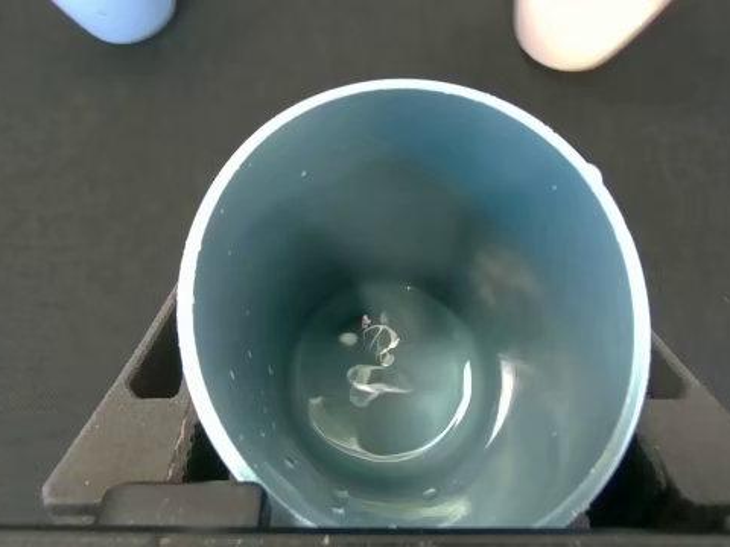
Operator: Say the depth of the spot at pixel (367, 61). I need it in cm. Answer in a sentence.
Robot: From where the picture was taken, the spot at pixel (367, 61) is about 25.1 cm away.
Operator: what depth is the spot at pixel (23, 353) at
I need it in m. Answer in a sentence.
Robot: The spot at pixel (23, 353) has a depth from the camera of 0.208 m.
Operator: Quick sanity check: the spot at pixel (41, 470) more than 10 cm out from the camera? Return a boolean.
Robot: true
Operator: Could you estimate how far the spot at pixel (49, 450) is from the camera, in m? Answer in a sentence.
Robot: Seen from the camera, the spot at pixel (49, 450) lies at a depth of 0.193 m.
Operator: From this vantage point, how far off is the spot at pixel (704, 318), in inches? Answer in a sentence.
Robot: The distance between the lens and the spot at pixel (704, 318) is 8.0 in.
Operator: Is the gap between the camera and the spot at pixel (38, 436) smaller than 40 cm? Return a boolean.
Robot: true
